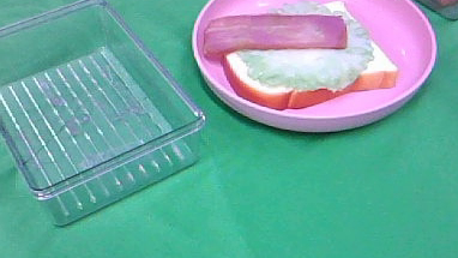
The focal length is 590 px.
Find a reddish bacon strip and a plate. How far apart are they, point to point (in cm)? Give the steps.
Reddish bacon strip: pixel (229, 34), depth ≈ 52.9 cm
Plate: pixel (395, 22), depth ≈ 55.2 cm
Gap across the image ≈ 15.5 cm
Depth gap = 55.2 - 52.9 = 2.3 cm
Distance = sqrt(gap across the image^2 + depth gap^2) = sqrt(15.5^2 + 2.3^2) = 15.7 cm
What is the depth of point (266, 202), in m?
0.44
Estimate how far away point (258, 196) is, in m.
0.45
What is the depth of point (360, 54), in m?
0.51
